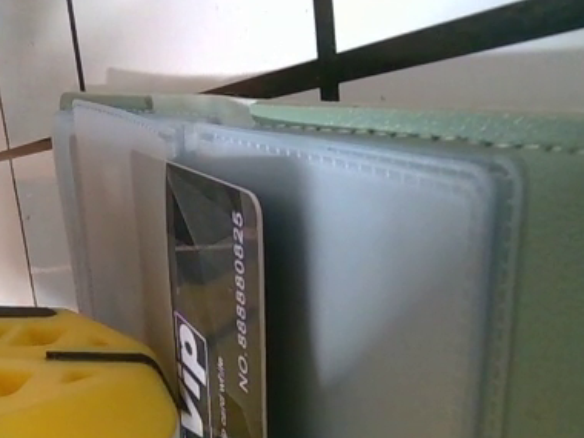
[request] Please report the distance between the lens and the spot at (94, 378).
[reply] 10.5 cm.
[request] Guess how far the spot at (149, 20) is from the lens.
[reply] 12.7 cm.
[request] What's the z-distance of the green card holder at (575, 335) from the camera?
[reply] 5.7 cm.
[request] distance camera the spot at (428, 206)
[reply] 6.5 cm.
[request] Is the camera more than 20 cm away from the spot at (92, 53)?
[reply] No.
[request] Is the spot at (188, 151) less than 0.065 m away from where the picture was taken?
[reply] No.
